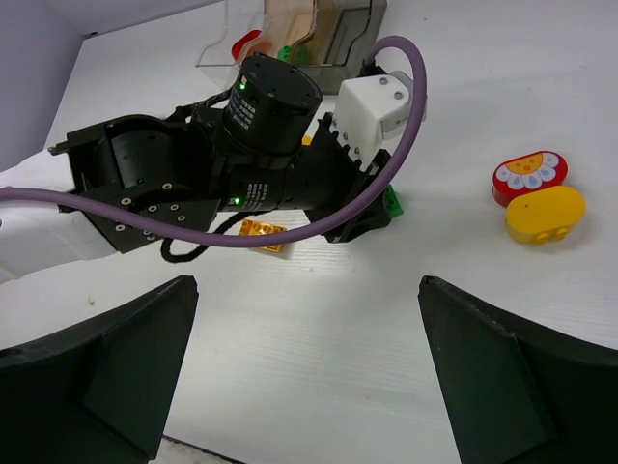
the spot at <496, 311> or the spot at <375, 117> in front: spot at <496, 311>
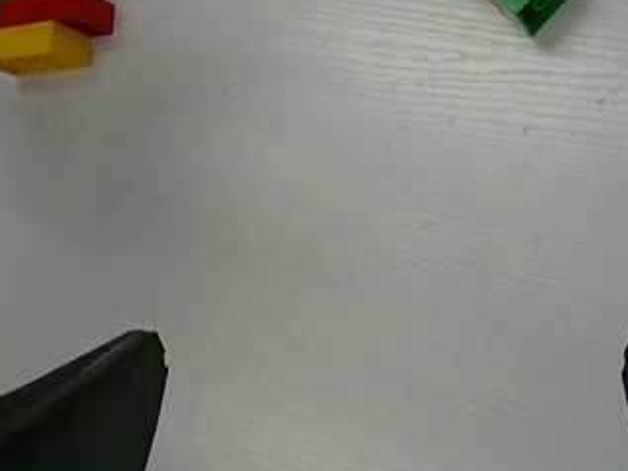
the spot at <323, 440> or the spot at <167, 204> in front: spot at <323, 440>
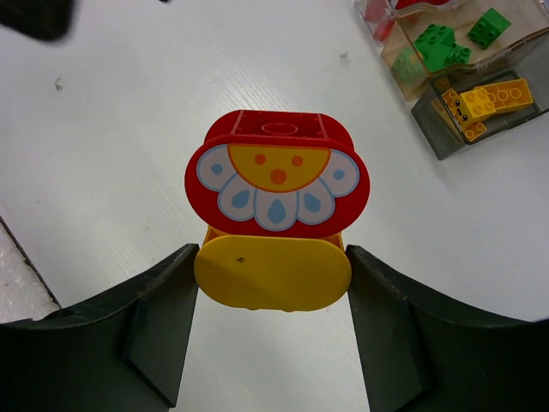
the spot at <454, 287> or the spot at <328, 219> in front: spot at <328, 219>
